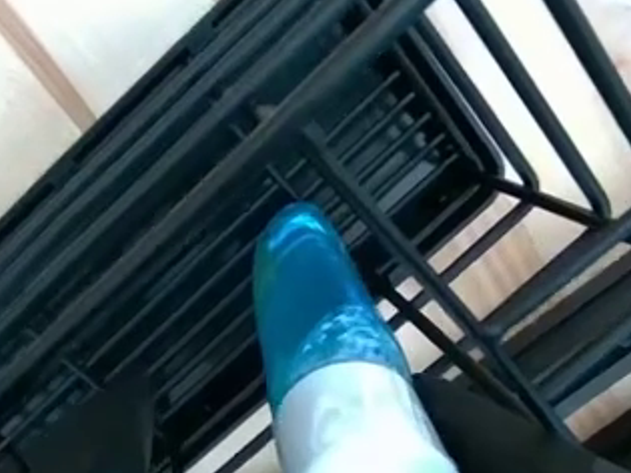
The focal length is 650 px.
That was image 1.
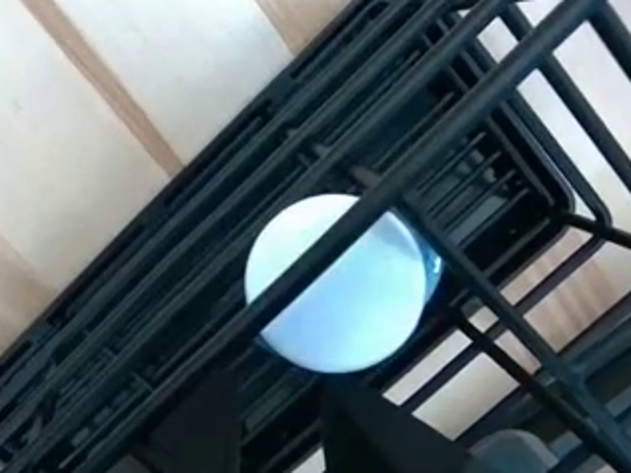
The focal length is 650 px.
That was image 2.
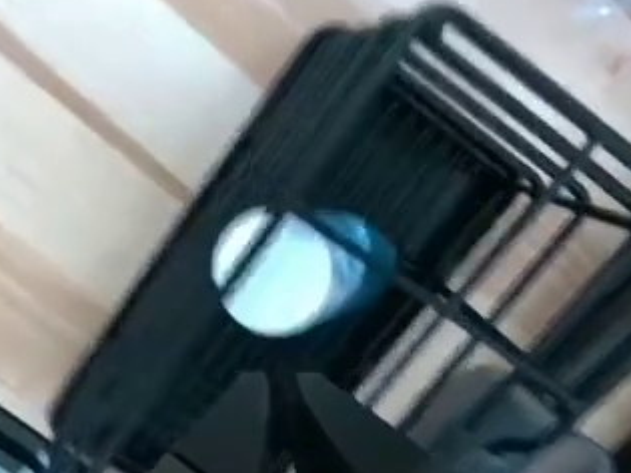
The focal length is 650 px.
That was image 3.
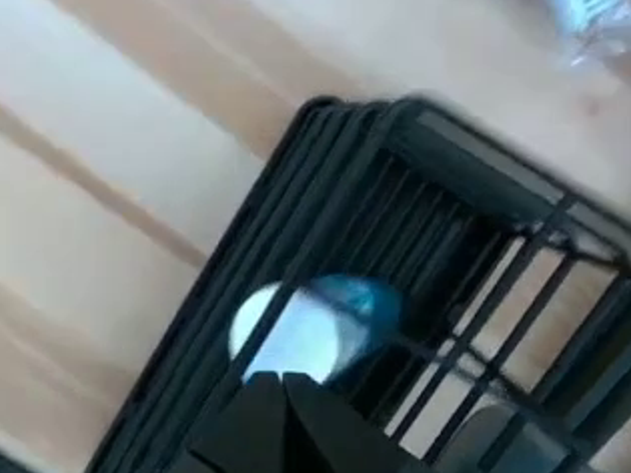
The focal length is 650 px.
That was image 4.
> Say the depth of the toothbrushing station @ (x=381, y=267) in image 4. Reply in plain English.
Relative to the camera, the toothbrushing station @ (x=381, y=267) in image 4 sits at a depth of 22 cm.
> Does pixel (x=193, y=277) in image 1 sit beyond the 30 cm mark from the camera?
no
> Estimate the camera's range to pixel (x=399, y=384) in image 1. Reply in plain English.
The camera is separated from pixel (x=399, y=384) in image 1 by 8 cm.
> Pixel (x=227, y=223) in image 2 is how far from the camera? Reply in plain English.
Looking through the camera, pixel (x=227, y=223) in image 2 is about 15 cm away.
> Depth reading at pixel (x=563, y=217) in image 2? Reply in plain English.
Relative to the camera, pixel (x=563, y=217) in image 2 sits at a depth of 17 cm.
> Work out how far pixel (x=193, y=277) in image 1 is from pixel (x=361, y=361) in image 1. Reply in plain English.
Measured in 3D, the distance from pixel (x=193, y=277) in image 1 to pixel (x=361, y=361) in image 1 is 8 cm.
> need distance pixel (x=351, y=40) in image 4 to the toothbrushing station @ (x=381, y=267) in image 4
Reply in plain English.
The distance separating pixel (x=351, y=40) in image 4 and the toothbrushing station @ (x=381, y=267) in image 4 is roughly 7 cm.
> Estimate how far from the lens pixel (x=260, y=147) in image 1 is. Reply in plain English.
Pixel (x=260, y=147) in image 1 is at a depth of 7 cm.
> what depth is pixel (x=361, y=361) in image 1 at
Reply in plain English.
The range from the camera to pixel (x=361, y=361) in image 1 is 9 cm.
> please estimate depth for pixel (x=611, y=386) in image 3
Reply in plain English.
The photo places pixel (x=611, y=386) in image 3 at a depth of 23 cm.
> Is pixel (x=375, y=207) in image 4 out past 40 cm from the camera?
no
